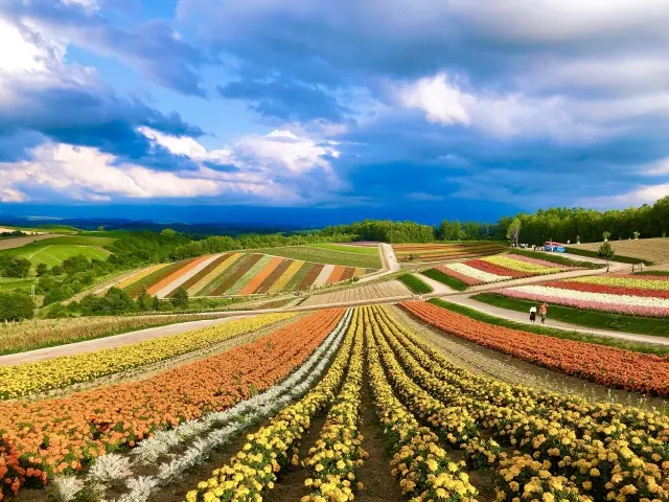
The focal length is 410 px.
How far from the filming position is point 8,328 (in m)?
39.5

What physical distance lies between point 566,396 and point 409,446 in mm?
6041

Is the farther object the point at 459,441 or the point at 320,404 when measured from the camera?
the point at 320,404

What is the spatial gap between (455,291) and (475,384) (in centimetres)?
4483

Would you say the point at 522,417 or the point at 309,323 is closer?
the point at 522,417

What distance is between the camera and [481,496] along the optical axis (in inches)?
330

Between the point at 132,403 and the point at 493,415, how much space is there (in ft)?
34.2

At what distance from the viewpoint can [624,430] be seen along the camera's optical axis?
29.3 ft

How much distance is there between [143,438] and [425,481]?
7.38 m

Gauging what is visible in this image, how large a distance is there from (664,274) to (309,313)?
39.1 meters

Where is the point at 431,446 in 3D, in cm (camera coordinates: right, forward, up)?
(194, 832, -391)

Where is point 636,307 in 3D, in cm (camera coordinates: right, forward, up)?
(2330, 3206, -440)

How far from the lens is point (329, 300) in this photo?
60.2 metres

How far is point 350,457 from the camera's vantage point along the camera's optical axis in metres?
9.41

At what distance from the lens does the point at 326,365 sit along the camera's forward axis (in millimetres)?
22031

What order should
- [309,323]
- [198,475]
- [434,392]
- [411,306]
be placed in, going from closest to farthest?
1. [198,475]
2. [434,392]
3. [309,323]
4. [411,306]

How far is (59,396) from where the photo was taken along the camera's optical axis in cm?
1638

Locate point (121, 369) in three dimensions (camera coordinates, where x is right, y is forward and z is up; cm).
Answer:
(-1134, 2211, -632)

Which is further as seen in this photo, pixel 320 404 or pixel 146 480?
pixel 320 404

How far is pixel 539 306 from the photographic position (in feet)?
130

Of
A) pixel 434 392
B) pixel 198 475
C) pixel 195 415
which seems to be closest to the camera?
pixel 198 475

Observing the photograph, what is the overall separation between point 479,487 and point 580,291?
40.1 m

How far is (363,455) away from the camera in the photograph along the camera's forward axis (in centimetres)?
962
